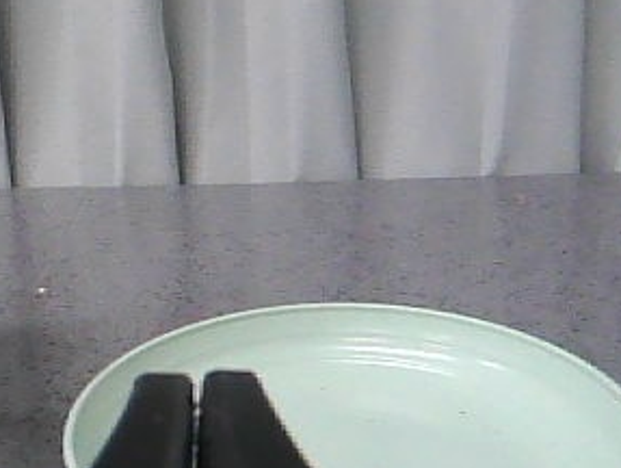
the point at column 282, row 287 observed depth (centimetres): 58
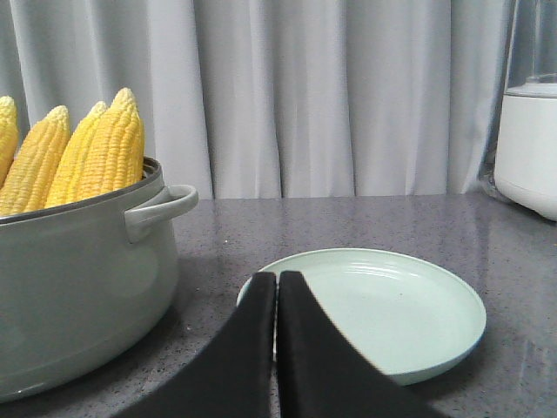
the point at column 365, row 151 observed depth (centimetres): 75
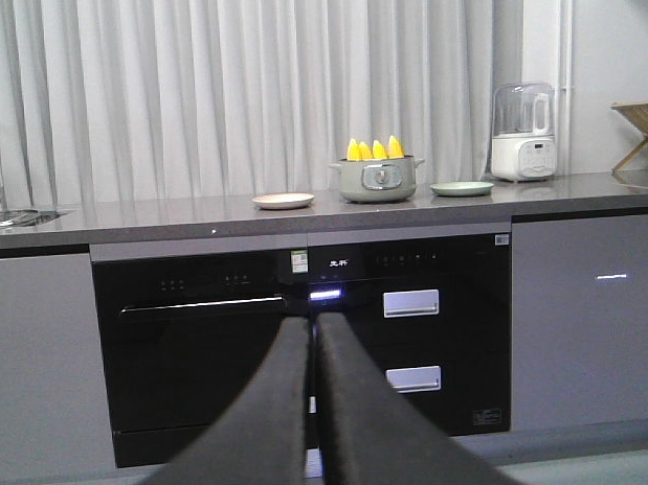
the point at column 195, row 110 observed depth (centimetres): 195
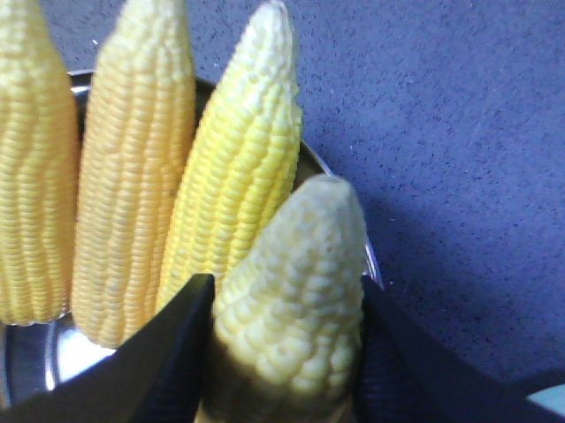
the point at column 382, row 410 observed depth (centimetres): 9
